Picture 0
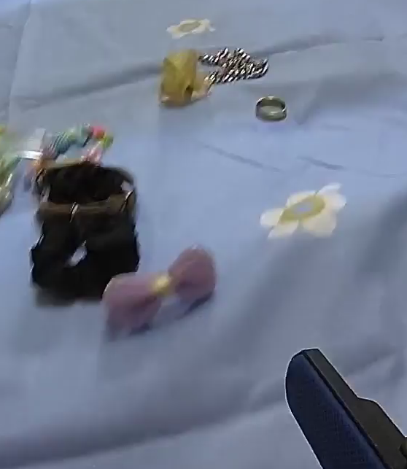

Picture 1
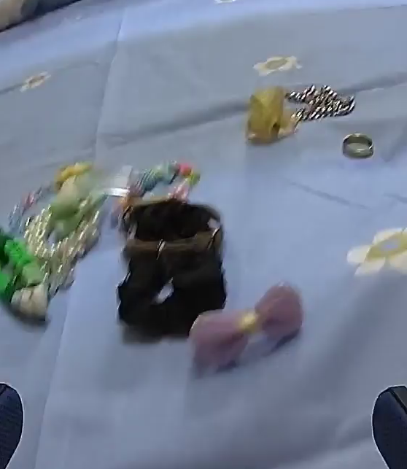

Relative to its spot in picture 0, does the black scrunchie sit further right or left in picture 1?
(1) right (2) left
(1)

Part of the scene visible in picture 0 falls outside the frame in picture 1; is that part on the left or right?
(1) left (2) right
(2)

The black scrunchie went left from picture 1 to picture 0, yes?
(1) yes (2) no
(1)

